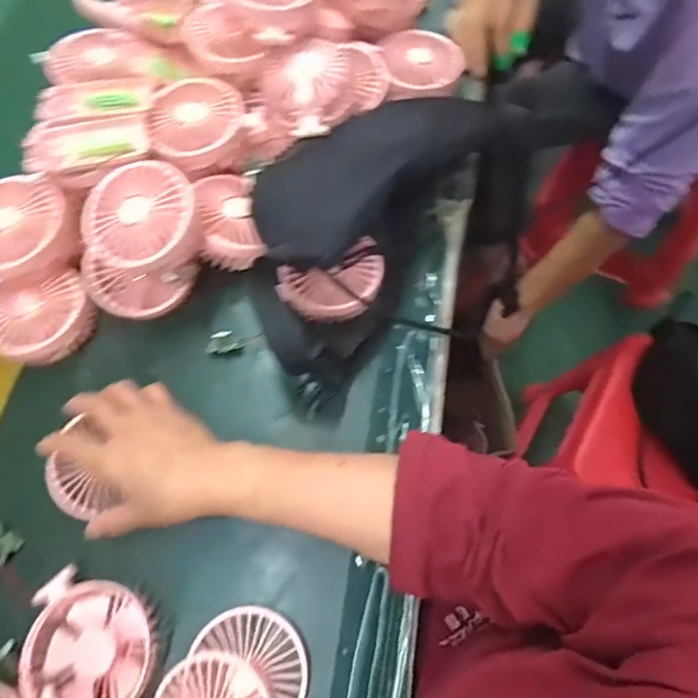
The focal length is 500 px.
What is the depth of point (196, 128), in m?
0.45
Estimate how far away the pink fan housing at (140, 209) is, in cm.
40.7
